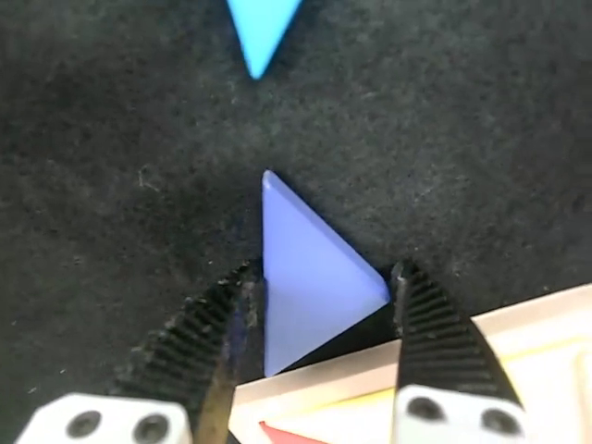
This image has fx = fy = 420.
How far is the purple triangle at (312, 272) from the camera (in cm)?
11.2
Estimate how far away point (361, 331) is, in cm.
12.9
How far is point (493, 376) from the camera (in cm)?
8.4
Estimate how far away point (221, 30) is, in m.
0.088
